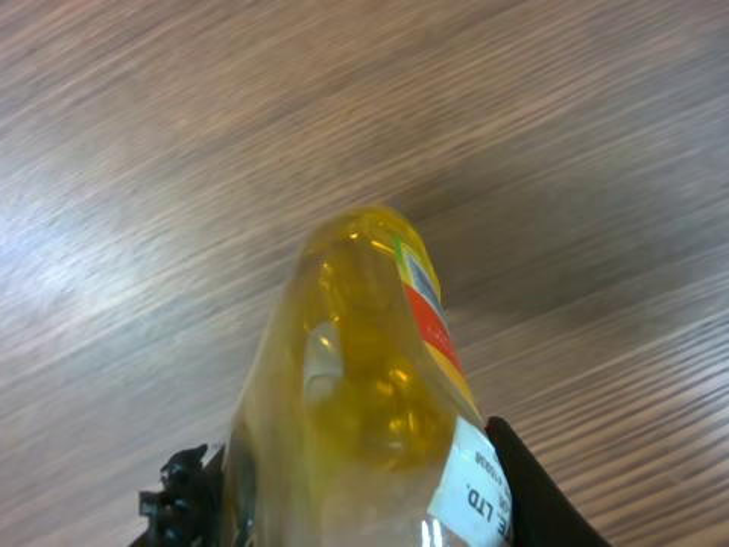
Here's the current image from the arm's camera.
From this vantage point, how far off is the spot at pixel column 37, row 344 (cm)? 24.8 cm
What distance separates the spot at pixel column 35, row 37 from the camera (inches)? 8.9 in
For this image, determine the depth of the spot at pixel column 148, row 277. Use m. 0.240 m
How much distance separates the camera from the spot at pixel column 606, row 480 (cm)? 24.6 cm
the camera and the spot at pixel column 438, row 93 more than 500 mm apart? No
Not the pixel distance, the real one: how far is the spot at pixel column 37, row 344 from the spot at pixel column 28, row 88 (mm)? 122 mm
